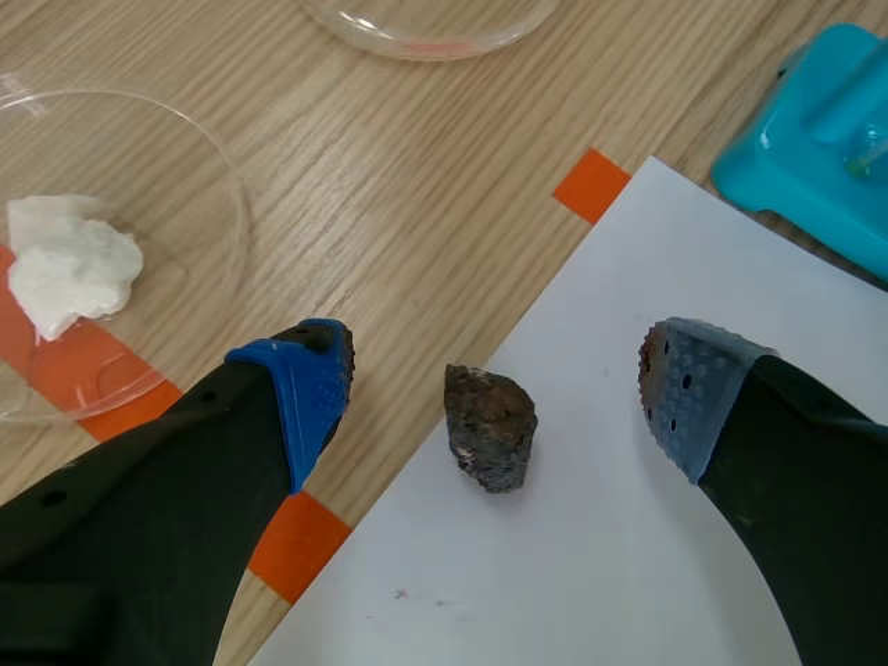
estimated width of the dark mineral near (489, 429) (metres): 0.018
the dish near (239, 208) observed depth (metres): 0.141
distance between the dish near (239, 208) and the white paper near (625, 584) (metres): 0.130
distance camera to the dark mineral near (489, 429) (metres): 0.107
